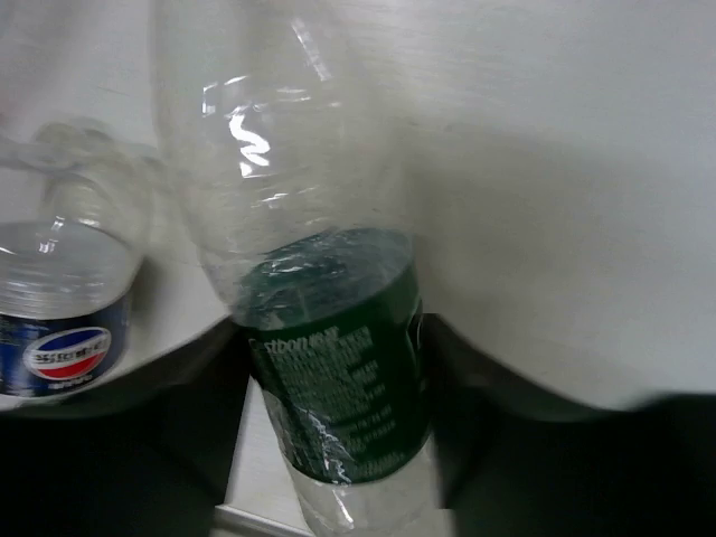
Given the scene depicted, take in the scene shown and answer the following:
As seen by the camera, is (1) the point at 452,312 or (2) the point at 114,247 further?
(1) the point at 452,312

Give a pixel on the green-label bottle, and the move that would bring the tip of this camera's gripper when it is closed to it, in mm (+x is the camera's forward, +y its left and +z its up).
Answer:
(330, 336), offset (-46, 0, 2)

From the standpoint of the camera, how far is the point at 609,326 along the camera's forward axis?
0.523 feet

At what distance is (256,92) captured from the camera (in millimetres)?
147

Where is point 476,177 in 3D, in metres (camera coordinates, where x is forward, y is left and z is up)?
(0.147, -0.039, 0.033)

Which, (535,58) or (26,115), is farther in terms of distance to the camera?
(26,115)

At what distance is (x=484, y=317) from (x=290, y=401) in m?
0.090

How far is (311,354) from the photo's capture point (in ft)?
0.342

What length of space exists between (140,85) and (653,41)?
0.164 m

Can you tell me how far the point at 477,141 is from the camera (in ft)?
0.465

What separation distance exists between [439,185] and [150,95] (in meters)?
0.108

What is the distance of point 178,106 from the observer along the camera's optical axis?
0.156 meters

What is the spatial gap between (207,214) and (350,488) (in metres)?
0.111

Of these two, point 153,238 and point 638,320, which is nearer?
point 638,320

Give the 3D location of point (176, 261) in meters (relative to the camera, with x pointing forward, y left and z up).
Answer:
(0.185, 0.077, 0.006)

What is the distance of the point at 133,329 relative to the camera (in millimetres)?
207

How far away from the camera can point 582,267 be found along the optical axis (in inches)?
6.00

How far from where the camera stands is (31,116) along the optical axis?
169 mm

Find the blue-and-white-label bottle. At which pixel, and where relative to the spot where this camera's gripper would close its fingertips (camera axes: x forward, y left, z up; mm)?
(62, 324), offset (-4, 93, 0)
